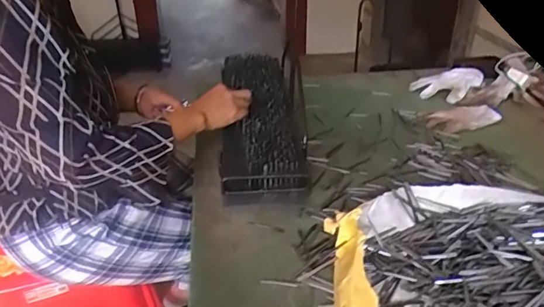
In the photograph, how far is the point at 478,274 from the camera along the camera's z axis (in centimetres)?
62.3

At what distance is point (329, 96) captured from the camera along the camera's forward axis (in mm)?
1141

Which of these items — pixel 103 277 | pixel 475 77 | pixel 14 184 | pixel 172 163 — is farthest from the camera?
pixel 475 77

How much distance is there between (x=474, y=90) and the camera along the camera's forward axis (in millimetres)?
1143

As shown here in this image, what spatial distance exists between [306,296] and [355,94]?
0.668 metres

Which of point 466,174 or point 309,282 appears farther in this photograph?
point 466,174

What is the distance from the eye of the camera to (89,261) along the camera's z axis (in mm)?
818

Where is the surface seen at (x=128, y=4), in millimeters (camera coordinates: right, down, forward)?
(-792, -818, 2534)

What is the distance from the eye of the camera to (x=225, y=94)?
2.744 feet

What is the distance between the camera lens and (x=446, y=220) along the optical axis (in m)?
0.703

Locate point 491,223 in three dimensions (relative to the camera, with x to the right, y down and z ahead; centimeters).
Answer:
(32.0, 10.2, 67.1)

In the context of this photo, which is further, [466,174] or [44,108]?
[466,174]

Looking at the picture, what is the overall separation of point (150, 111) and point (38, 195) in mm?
276

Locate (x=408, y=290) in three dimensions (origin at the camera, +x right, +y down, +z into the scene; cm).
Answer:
(18.1, 18.3, 61.3)

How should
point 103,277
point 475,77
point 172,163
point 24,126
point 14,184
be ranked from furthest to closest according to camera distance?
point 475,77
point 172,163
point 103,277
point 14,184
point 24,126

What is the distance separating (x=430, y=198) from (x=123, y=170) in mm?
487

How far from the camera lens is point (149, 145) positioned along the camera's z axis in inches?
29.77

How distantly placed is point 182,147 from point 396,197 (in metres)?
0.539

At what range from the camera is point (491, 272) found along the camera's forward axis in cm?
61.9

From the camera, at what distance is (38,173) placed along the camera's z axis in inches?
27.86

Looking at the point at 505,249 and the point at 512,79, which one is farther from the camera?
the point at 512,79

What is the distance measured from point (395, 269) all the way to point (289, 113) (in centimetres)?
36.1

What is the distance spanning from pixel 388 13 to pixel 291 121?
170.9 cm
